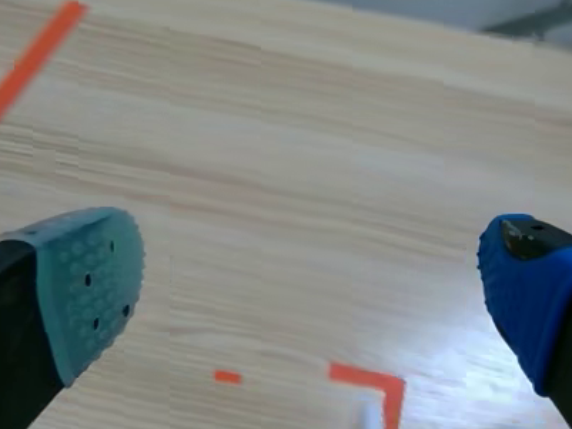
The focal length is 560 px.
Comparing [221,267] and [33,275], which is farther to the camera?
[221,267]

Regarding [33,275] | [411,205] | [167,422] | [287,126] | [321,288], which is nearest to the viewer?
[33,275]

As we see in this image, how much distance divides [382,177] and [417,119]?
0.210ft

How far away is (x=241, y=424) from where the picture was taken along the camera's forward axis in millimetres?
296

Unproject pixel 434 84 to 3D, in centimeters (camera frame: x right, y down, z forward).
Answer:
(11.8, -10.4, 43.4)

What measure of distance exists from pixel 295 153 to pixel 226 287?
0.111 metres

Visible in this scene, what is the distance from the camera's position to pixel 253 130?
16.03 inches

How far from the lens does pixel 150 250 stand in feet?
1.161

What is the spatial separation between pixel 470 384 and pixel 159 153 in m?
0.251

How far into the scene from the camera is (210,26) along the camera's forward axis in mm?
469

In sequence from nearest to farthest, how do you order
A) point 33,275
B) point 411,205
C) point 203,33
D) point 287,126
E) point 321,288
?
point 33,275
point 321,288
point 411,205
point 287,126
point 203,33

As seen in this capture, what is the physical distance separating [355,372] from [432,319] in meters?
0.057

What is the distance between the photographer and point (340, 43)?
460mm

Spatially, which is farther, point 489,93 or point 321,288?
point 489,93

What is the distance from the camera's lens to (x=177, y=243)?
0.356m

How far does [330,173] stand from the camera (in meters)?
0.386

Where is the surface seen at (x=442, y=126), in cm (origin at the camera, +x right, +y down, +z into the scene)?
(11.8, -6.7, 41.0)

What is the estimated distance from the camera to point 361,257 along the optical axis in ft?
1.146

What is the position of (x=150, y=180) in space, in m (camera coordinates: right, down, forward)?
(-0.088, -0.023, 0.383)

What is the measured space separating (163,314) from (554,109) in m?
0.328

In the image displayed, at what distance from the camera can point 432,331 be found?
1.054 ft

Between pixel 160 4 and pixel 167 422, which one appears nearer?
pixel 167 422

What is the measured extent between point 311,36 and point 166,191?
0.612ft
